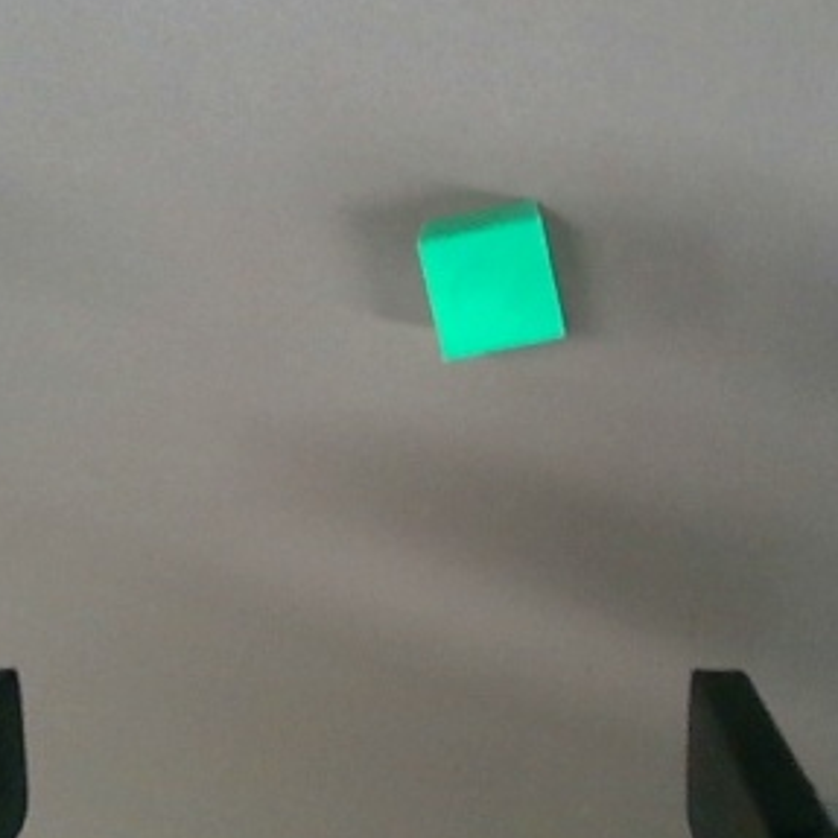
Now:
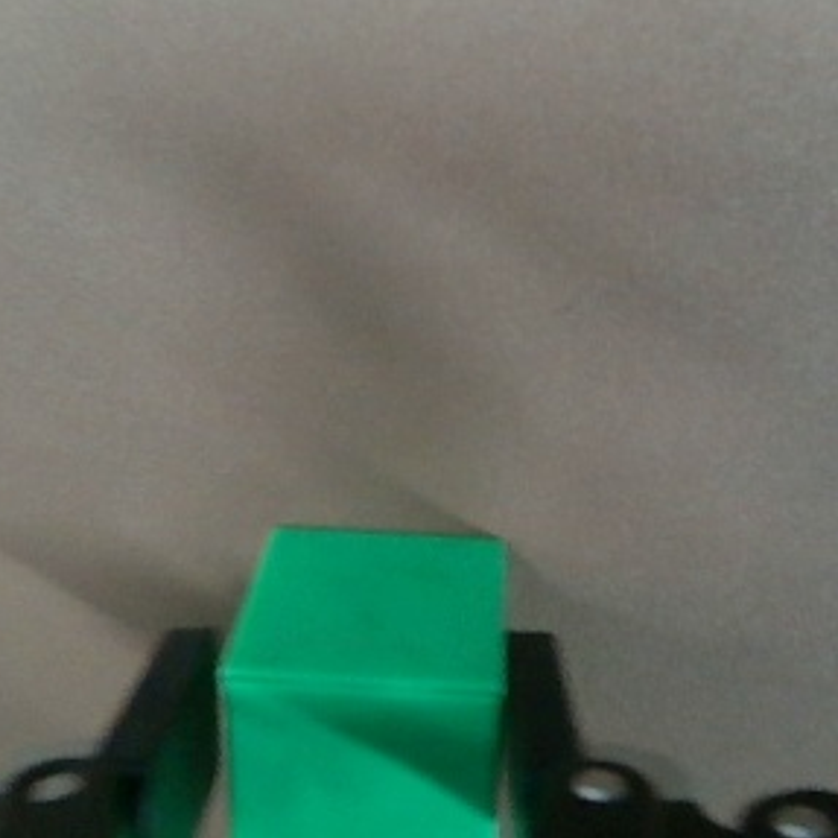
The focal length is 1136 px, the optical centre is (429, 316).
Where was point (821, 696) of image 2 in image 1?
[736, 241]
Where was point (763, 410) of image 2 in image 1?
[656, 95]
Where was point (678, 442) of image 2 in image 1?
[622, 123]
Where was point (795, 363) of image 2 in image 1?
[663, 67]
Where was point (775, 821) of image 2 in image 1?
on the gripper
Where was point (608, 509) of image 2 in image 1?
[600, 167]
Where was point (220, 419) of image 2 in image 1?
[406, 174]
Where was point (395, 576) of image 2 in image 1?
[506, 215]
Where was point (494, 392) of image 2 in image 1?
[530, 122]
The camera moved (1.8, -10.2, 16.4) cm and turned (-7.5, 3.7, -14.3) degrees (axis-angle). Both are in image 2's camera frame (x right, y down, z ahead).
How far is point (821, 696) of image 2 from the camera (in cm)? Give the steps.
Match in image 1: (736, 241)
Lens distortion: small
Corrected for the turn = (736, 241) rotated by (7.5, -3.7, 14.3) degrees = (690, 163)
Parallax in y = 163 - 696 = -533 px
Pixels from centre = 163 - 316 = -153 px
Depth = (focal length × move down - pixels from centre × move ahead) / parallax = (1136 × (-10.2) - (-153) × 16.4) / (-533) = (-11587.2 - (-2509.2)) / (-533) = -9078 / (-533) = 17.0 cm
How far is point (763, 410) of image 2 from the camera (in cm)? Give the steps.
Match in image 1: (656, 95)
Lens distortion: small
Corrected for the turn = (656, 95) rotated by (7.5, -3.7, 14.3) degrees = (654, -3)
Parallax in y = -3 - 410 = -413 px
Pixels from centre = -3 - 316 = -319 px
Depth = (focal length × move down - pixels from centre × move ahead) / parallax = (1136 × (-10.2) - (-319) × 16.4) / (-413) = (-11587.2 - (-5231.6)) / (-413) = -6355.6 / (-413) = 15.4 cm
